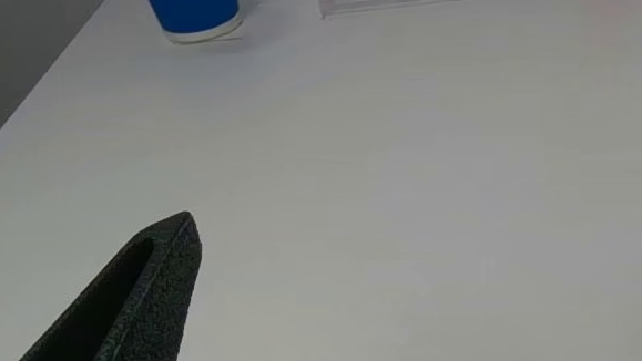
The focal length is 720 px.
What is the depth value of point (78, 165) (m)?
0.437 m.
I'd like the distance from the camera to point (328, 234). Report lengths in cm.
33.9 cm.
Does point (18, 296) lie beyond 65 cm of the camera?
No.
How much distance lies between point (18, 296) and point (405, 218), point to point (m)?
0.181 m.
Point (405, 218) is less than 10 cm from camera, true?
No.
